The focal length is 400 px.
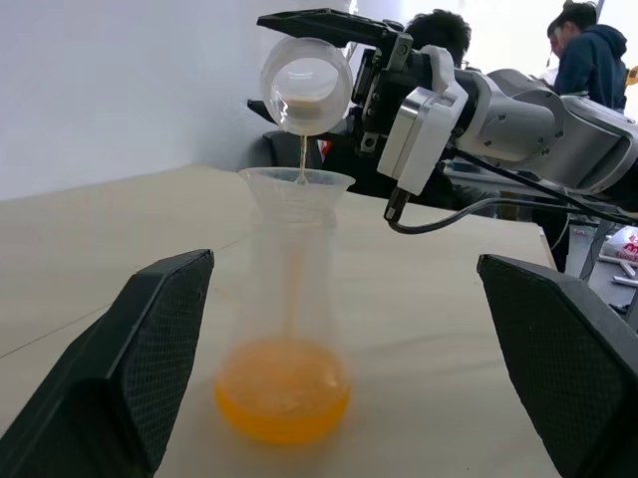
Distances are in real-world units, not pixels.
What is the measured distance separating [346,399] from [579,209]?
214mm

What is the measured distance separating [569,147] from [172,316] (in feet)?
0.92

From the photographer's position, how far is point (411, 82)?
0.23 metres

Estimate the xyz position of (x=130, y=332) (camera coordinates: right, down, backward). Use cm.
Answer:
(-3.0, 1.5, -6.1)

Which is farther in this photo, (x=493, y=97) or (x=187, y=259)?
(x=493, y=97)

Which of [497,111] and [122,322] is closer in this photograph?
[122,322]

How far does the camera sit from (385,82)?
0.22 m

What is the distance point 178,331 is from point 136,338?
0.048 ft

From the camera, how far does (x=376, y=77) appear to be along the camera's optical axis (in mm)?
227

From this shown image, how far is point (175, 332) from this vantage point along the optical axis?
7.4 cm

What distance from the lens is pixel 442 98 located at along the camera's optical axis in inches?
7.72

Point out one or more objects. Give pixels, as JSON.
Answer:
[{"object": "funnel", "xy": [296, 185]}, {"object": "translucent clear plastic bottle", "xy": [288, 300]}]

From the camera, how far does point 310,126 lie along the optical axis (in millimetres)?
231

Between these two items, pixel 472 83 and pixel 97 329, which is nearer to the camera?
pixel 97 329

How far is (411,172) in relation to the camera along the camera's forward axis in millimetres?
195

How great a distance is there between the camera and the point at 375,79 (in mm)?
228

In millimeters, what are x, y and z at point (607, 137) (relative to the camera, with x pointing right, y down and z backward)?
(188, -67, -252)

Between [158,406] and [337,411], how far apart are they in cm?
18.9
